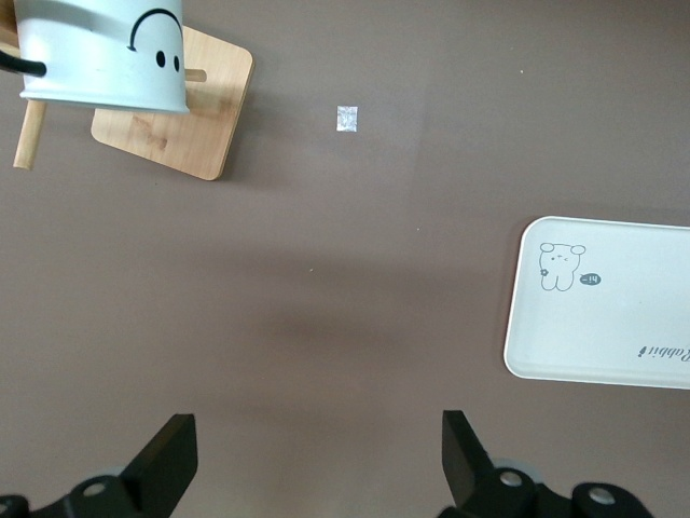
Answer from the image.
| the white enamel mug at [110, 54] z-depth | 9 in. |
